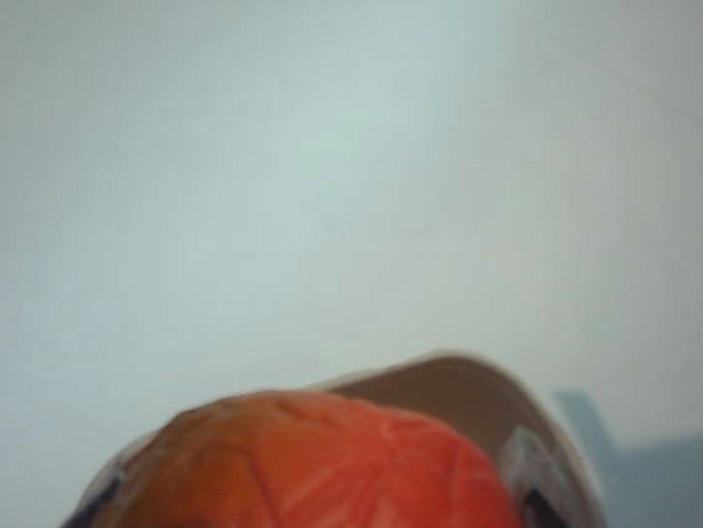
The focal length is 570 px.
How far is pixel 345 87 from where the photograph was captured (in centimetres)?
41.3

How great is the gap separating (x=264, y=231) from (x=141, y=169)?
0.077 metres

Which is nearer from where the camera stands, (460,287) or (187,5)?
(460,287)

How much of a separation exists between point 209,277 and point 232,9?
0.780 feet

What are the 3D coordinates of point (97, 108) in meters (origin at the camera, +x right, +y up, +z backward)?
(-0.148, 0.091, -0.342)

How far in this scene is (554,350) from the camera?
32.5 cm

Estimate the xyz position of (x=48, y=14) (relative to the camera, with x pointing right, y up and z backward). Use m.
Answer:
(-0.195, 0.160, -0.377)

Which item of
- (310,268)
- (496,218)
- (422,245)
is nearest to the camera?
(310,268)

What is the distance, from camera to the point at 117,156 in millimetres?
325

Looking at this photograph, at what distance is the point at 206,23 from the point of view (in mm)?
413

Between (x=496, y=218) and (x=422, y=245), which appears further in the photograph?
(x=496, y=218)

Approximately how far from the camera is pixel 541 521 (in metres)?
0.083

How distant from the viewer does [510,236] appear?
36.9 centimetres

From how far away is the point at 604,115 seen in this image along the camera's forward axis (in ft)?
1.587

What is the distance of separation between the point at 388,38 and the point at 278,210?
212 mm

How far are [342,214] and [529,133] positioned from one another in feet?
0.611

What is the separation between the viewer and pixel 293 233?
1.068 feet

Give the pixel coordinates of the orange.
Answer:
(323,490)
